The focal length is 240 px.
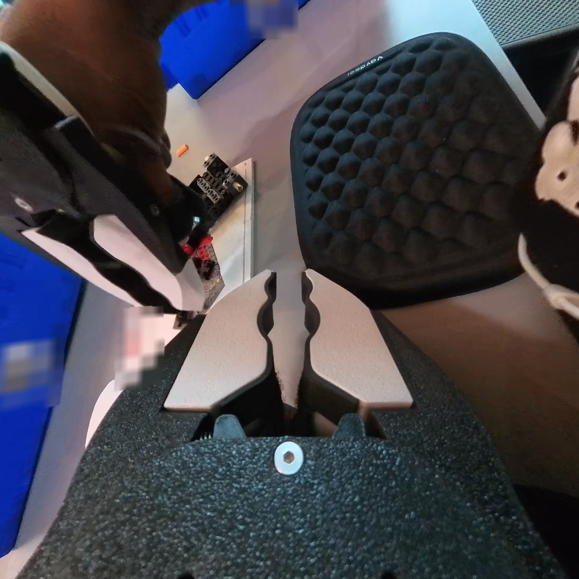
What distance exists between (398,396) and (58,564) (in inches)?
2.91

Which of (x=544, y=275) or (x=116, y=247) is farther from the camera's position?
(x=116, y=247)

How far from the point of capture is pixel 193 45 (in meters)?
0.27

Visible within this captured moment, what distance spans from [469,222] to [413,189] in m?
0.03

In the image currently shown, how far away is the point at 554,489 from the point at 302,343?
0.366 feet

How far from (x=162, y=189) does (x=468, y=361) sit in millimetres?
168

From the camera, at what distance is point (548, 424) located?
0.303ft

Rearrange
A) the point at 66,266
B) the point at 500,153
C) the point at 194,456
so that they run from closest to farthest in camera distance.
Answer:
the point at 194,456
the point at 500,153
the point at 66,266

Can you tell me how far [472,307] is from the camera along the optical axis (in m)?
0.12

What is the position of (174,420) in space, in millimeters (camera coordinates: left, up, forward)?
(29, -33, 61)

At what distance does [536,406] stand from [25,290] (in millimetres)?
364

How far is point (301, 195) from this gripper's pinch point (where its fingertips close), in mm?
57

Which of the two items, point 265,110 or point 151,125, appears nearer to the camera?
point 151,125

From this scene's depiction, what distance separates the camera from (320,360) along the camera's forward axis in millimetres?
76

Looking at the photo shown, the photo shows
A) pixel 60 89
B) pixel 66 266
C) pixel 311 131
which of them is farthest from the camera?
pixel 311 131

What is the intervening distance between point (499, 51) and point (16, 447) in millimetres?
455

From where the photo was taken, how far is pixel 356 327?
3.47 inches

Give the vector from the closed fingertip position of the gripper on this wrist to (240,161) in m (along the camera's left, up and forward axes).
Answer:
(0.047, 0.114, 0.088)

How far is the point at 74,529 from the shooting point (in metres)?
0.04

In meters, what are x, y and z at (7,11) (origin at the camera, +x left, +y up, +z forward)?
(0.103, 0.101, 0.089)

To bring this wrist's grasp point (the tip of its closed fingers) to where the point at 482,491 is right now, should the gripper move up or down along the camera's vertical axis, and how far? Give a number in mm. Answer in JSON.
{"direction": "down", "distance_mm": 49}

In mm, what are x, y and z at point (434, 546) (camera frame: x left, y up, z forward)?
(-23, -41, 39)

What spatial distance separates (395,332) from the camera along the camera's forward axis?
0.281ft

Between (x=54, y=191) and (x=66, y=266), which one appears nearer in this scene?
(x=54, y=191)

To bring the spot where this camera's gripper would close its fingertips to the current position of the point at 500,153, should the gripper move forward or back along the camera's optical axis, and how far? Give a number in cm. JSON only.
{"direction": "back", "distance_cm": 3.0}

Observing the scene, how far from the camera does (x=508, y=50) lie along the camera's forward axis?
192 millimetres

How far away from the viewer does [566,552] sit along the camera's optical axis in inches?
2.81
